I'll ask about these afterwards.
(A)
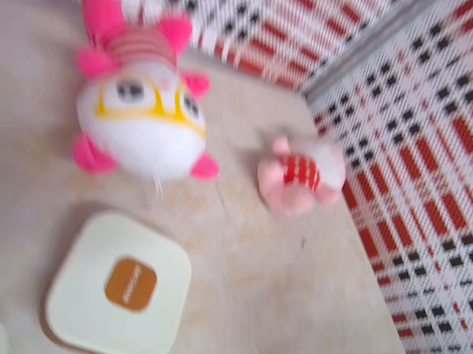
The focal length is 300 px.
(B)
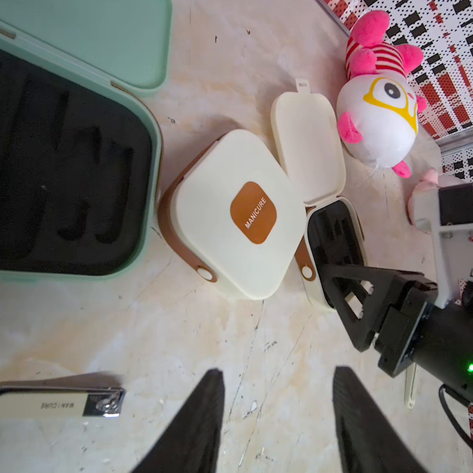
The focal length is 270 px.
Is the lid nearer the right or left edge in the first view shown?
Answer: Left.
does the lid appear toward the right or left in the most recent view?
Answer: Right.
